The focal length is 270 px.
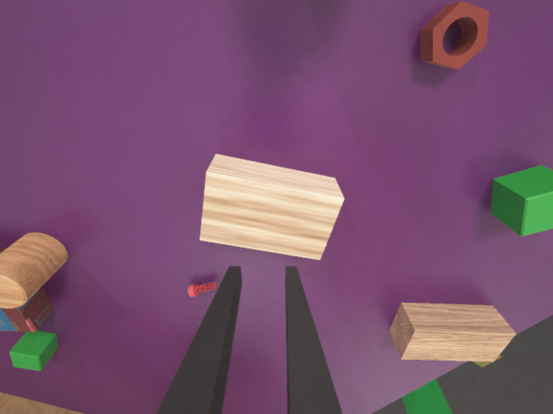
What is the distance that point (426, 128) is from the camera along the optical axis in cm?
21.3

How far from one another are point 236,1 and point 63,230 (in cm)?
25.1

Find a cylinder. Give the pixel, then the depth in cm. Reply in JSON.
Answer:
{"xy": [28, 267], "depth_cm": 23.3}

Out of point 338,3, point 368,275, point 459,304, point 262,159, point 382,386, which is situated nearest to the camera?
point 338,3

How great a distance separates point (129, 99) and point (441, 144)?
24.3cm

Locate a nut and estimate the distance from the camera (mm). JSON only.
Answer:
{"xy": [467, 40], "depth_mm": 175}

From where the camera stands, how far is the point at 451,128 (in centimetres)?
21.3

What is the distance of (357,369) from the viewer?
385mm

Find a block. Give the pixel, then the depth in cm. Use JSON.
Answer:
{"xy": [269, 207], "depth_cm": 20.4}

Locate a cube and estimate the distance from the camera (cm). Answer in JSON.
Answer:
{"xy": [524, 200], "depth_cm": 20.4}

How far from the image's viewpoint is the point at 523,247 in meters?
0.27

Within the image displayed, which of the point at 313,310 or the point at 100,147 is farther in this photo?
the point at 313,310

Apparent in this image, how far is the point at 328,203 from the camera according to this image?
7.97 inches

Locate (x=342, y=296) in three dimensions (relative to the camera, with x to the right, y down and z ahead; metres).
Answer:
(0.075, 0.101, 0.308)

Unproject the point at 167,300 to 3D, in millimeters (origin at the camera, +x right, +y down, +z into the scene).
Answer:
(-125, 107, 310)

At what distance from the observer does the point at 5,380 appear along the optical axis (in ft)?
1.29

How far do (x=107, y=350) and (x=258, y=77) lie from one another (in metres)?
0.39

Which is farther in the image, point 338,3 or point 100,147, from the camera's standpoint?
point 100,147

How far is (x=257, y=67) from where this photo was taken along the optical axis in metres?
0.19

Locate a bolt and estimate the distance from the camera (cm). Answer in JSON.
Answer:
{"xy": [200, 288], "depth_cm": 28.9}

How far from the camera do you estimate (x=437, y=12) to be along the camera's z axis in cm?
17.5

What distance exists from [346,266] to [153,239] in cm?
19.6
